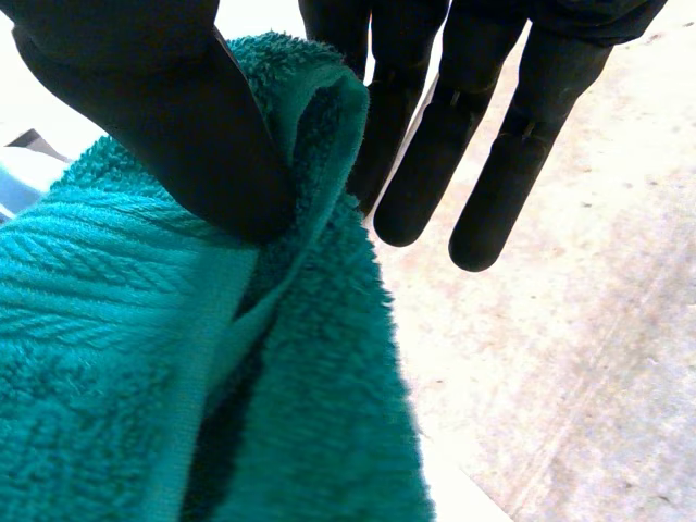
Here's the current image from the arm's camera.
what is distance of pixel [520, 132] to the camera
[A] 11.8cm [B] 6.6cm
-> [A]
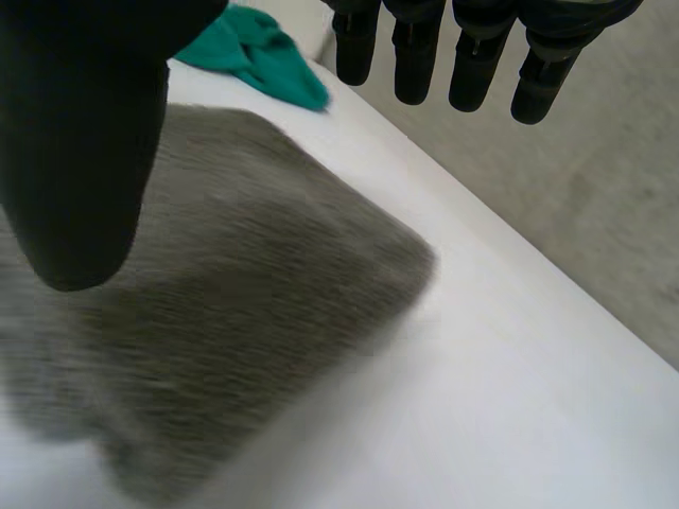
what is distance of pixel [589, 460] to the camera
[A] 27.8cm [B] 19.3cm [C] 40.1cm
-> [A]
